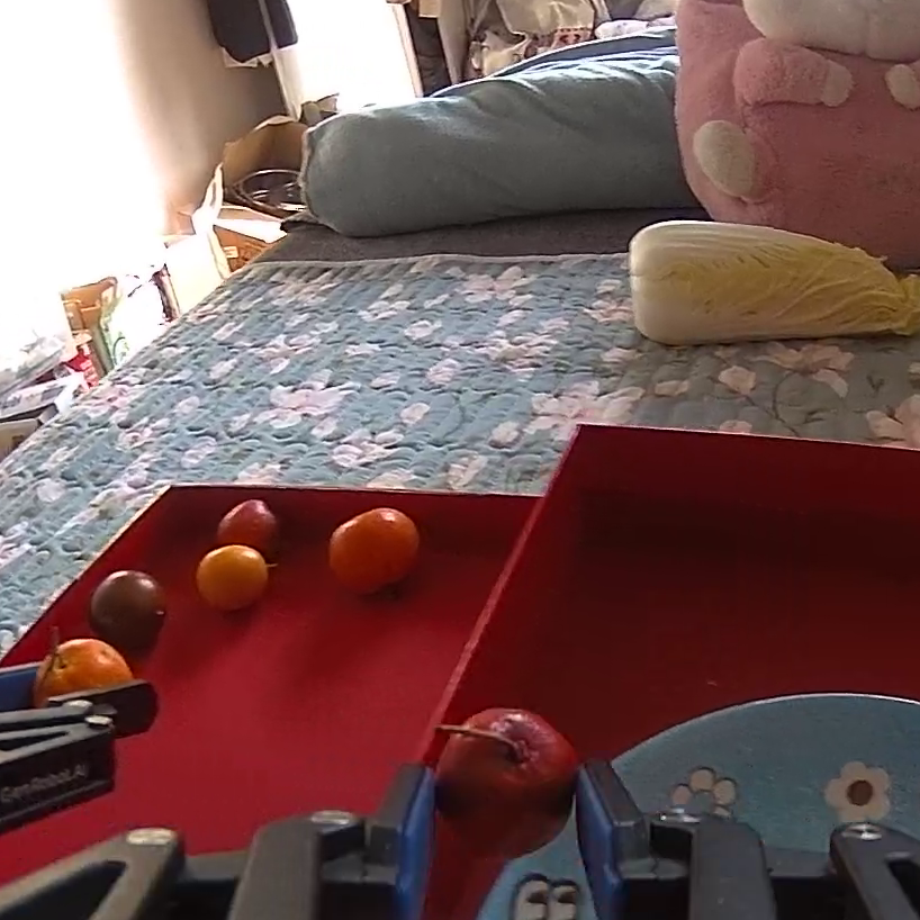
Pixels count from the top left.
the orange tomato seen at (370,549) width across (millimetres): 42
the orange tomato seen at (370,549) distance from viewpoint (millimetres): 366
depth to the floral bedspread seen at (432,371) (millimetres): 564
